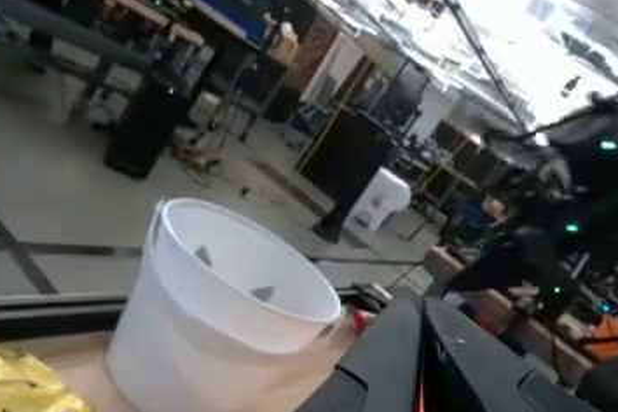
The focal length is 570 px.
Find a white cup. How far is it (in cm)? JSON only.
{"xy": [220, 320], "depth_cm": 34.8}
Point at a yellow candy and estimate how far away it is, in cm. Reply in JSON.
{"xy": [6, 395], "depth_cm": 30.4}
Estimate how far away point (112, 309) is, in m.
0.43
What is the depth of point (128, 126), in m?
3.38
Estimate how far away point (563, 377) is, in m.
1.72
